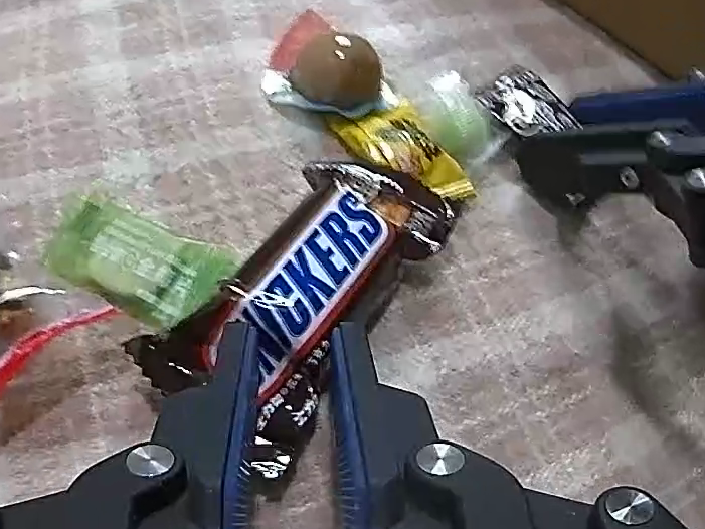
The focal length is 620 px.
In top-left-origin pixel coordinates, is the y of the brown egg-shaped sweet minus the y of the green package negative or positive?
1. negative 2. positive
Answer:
1. negative
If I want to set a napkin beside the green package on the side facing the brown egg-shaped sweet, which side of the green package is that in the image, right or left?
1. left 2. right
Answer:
2. right
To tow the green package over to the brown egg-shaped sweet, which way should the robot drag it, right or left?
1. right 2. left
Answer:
1. right
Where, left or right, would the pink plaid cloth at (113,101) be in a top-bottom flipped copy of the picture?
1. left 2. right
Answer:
1. left
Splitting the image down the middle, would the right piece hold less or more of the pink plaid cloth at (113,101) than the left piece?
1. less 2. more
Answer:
1. less
